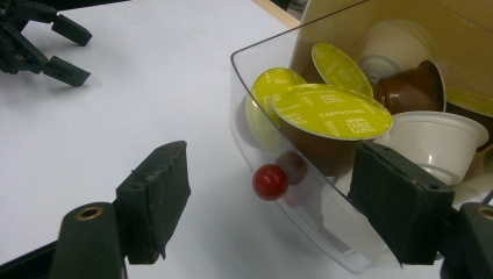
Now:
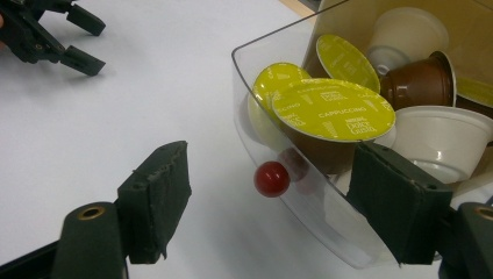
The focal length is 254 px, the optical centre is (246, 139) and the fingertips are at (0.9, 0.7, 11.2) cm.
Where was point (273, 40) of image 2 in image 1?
[269, 46]
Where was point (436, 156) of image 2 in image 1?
[428, 160]
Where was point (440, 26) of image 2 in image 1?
[427, 37]
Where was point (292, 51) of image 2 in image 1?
[285, 59]
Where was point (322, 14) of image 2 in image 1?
[313, 24]
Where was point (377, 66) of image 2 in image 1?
[369, 75]
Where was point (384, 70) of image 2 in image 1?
[375, 78]
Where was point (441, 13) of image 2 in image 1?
[429, 24]
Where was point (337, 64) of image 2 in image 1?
[332, 71]
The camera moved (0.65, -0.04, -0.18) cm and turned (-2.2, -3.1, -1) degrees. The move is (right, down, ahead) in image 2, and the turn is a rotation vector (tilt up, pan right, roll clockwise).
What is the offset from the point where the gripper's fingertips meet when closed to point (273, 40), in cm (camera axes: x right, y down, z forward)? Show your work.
Same point in image 1: (269, 46)
Lens distortion: small
With the camera's turn undone = (269, 46) rotated by (2.2, 3.1, 1) degrees = (285, 35)
Parallax in x = 285 - 273 = 12 px
Pixels from centre = 285 - 246 = 39 px
Depth = (focal length · move right - pixels from centre · move ahead) / parallax = (254 · 0.65 - 39 · (-0.18)) / 12 = (165.1 - (-7.02)) / 12 = 172.12 / 12 = 14.3 cm
Right of the camera = (x - centre x) · depth / focal length = (273 - 246) · 14.3 / 254 = 1.5 cm
Down from the camera = (y - centre y) · depth / focal length = (40 - 139) · 14.3 / 254 = -5.6 cm
Offset = (right, down, depth) - fingertips = (1.5, -5.6, 14.3) - (0.9, 0.7, 11.2) = (0.6, -6.3, 3.1) cm
Between the fingers? no
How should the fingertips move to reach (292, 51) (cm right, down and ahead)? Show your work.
Same point in image 1: (285, 59)
Lens distortion: small, but the point shifts too little to triangulate reliably
Depth by eye ≈ 14.7 cm
Right of the camera = (x - centre x) · depth / focal length = (292 - 246) · 14.7 / 254 = 2.7 cm
Down from the camera = (y - centre y) · depth / focal length = (51 - 139) · 14.7 / 254 = -5.1 cm
Offset = (right, down, depth) - fingertips = (2.7, -5.1, 14.7) - (0.9, 0.7, 11.2) = (1.8, -5.8, 3.5) cm
Between the fingers? no
